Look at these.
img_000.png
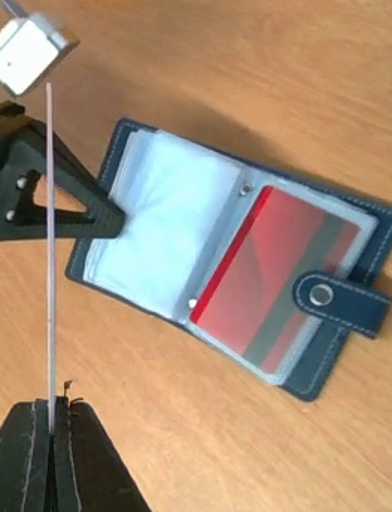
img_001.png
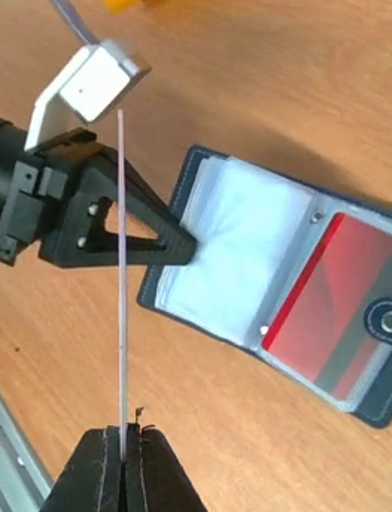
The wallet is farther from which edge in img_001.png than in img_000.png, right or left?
left
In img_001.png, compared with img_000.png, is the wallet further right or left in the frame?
right
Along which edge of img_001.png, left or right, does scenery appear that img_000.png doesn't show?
left
